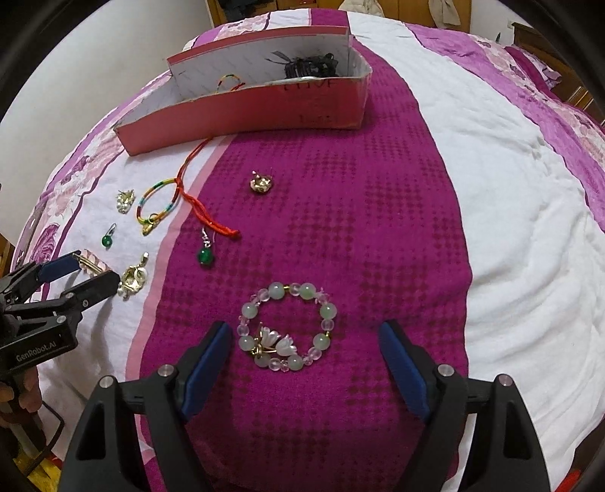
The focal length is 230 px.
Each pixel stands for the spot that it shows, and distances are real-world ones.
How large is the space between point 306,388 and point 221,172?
0.505 feet

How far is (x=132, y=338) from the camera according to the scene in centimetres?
10.8

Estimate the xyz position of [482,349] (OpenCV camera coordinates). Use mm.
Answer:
(90, 43, 84)

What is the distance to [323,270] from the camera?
113 mm

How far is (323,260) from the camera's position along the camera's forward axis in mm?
116

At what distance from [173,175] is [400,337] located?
0.20 metres

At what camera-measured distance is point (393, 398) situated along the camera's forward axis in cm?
8.4

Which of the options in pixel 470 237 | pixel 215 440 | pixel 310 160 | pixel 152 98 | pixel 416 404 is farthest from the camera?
pixel 152 98

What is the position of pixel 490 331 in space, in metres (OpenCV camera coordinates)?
(0.097, 0.035, 0.086)

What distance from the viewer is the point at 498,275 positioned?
0.10 meters

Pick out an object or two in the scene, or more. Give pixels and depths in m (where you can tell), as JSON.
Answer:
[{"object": "jade-and-crystal bead bracelet", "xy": [287, 327]}, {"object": "small gold flower stud", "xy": [261, 184], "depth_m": 0.143}]

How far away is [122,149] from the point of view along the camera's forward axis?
0.23m

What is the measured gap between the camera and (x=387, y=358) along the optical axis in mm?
90

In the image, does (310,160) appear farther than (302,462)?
Yes

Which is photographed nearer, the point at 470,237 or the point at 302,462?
the point at 302,462

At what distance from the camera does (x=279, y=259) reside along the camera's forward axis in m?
0.12

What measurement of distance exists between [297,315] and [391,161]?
0.402ft

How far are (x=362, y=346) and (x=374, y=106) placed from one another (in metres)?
0.23
